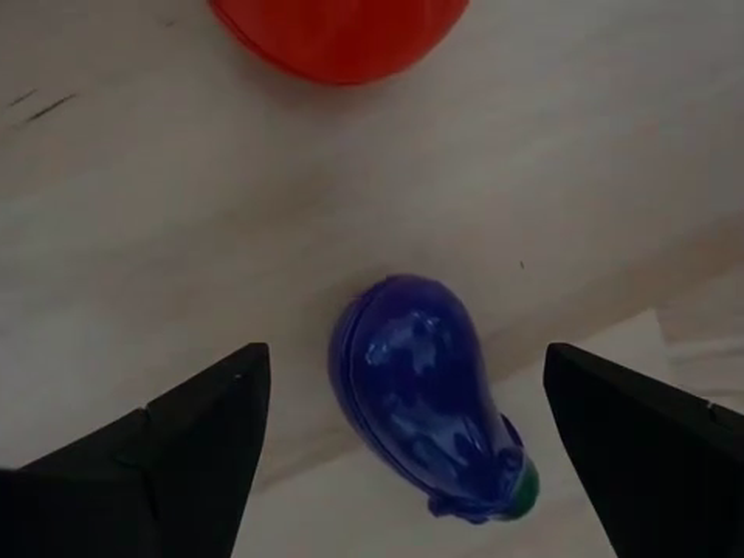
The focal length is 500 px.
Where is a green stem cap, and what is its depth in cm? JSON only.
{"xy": [526, 490], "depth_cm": 12.3}
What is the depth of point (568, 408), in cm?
9.8
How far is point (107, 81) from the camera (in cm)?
11.1
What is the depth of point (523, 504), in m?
0.124
